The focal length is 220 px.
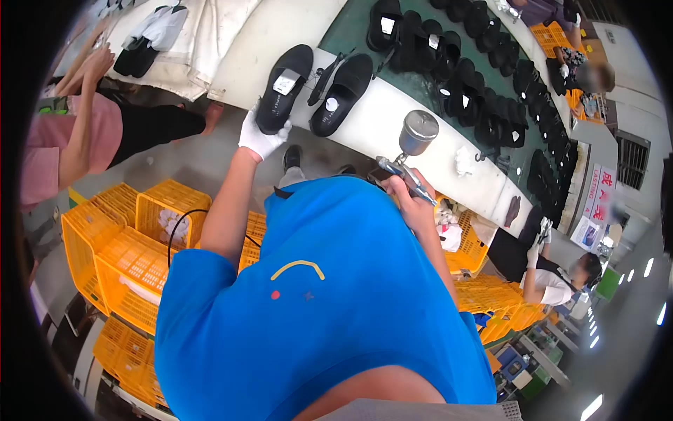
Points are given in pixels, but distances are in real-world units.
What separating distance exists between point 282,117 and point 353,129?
22.3 centimetres

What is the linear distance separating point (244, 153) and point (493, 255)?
4.724 ft

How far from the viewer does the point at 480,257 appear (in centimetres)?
118.4

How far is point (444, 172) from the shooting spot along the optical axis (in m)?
0.727

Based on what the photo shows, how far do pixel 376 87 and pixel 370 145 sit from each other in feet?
0.581

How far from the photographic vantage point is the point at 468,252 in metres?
1.287

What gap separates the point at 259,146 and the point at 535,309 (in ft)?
10.813

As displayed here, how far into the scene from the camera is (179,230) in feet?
3.359

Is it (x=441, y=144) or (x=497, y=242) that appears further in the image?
(x=497, y=242)

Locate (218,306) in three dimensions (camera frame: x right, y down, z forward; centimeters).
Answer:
(-13.6, 10.1, 17.2)

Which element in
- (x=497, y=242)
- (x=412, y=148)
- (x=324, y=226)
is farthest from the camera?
(x=497, y=242)

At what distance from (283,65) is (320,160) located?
903mm

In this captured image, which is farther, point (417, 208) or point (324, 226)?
point (417, 208)

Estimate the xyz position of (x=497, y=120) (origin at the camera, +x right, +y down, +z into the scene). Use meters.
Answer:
(0.620, -0.370, 0.698)

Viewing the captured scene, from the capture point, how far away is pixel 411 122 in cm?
28.6

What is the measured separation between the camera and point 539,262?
33.33 inches

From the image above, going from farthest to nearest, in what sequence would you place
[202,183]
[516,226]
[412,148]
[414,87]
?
[202,183] → [516,226] → [414,87] → [412,148]

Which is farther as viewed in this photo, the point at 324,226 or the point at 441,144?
the point at 441,144

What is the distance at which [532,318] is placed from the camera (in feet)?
6.000

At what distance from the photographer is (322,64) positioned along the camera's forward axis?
48.1 cm

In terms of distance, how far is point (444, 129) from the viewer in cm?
67.5

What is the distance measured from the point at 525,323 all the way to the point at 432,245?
9.554ft

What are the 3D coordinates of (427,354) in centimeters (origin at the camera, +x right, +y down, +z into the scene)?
(8.0, 15.4, 17.7)
